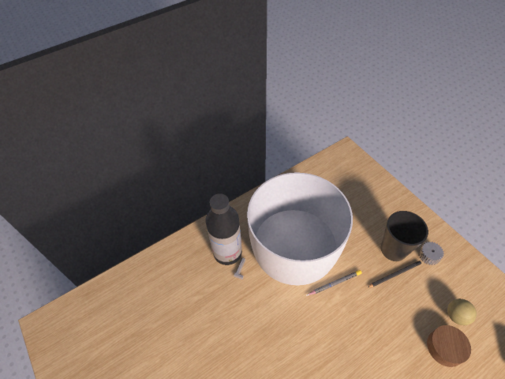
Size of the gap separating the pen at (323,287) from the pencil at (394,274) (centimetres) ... 2.3
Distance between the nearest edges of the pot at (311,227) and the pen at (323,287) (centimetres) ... 1.3
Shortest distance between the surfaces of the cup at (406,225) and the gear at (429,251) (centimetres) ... 1.8
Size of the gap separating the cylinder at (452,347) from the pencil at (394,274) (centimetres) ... 10.5
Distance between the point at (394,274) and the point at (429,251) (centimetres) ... 8.0
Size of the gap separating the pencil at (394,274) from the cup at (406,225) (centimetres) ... 1.4
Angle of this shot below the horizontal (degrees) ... 54
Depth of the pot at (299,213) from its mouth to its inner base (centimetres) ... 11.2
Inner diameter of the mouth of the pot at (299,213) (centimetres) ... 17.2
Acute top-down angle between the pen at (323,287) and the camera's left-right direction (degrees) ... 23
